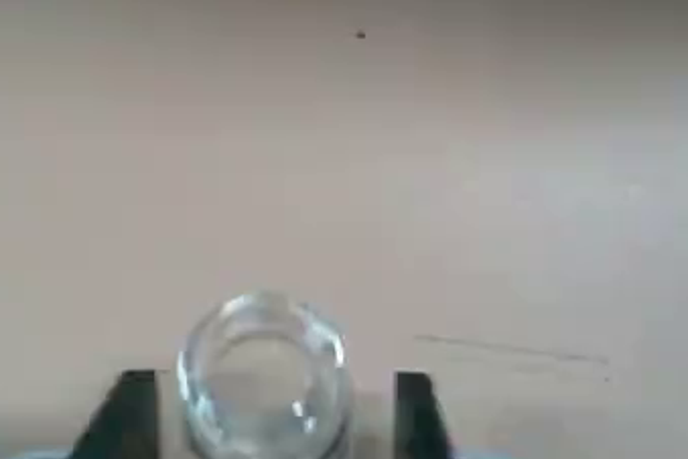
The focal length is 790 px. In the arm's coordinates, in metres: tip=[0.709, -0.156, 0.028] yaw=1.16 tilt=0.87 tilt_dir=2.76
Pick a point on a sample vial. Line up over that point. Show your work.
Sample vial: at (270, 437)
Going straight down, the gripper lands at: (278, 406)
Gap right in the picture ≈ 0.002 m
Gap up in the picture ≈ -0.017 m
Picture right, in the arm's axes = (cos(yaw), sin(yaw)) = (cos(1.16), sin(1.16)) = (0.399, 0.917)
Picture up, in the arm's axes = (-sin(yaw), cos(yaw)) = (-0.917, 0.399)
Move = gap right × picture right + gap up × picture up = 0.002 × (0.399, 0.917) + (-0.017) × (-0.917, 0.399) = (0.016, -0.005) m
Goal = tip + move = (0.709, -0.156) + (0.016, -0.005) = (0.725, -0.161) m
Distance to move = √(0.016² + (-0.005)²) = 0.017 m
Already lined up (within 0.02 m)? 0.017 < 0.02, so yes
